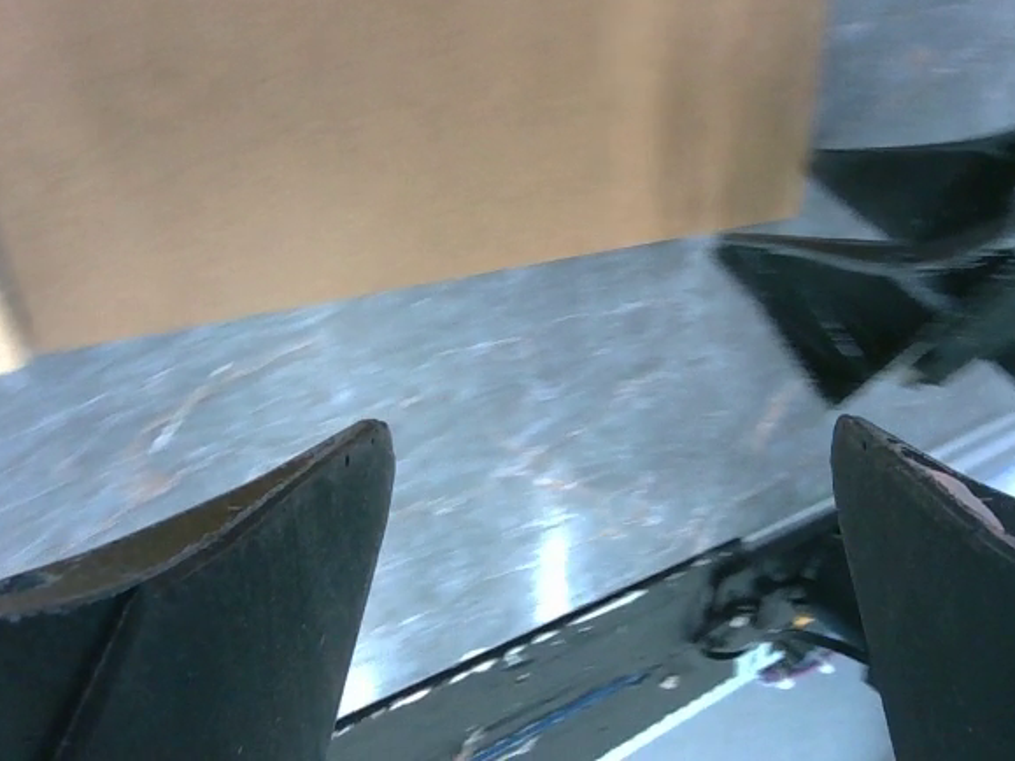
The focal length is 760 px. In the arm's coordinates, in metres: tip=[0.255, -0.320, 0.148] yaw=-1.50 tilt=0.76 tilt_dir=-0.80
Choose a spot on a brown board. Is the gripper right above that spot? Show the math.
Brown board: at (304, 111)
Going straight down, the gripper lands at: (365, 261)
Gap right in the picture ≈ -0.011 m
Gap up in the picture ≈ 0.050 m
Picture right, in the arm's axes = (cos(yaw), sin(yaw)) = (cos(-1.50), sin(-1.50)) = (0.071, -0.997)
Picture up, in the arm's axes = (-sin(yaw), cos(yaw)) = (0.997, 0.071)
Move = gap right × picture right + gap up × picture up = -0.011 × (0.071, -0.997) + 0.050 × (0.997, 0.071) = (0.049, 0.015) m
New position = tip + move = (0.255, -0.320) + (0.049, 0.015) = (0.304, -0.305) m
Distance to move = √(0.049² + 0.015²) = 0.051 m
Lined up (within 0.02 m)? 0.051 ≥ 0.02, so no
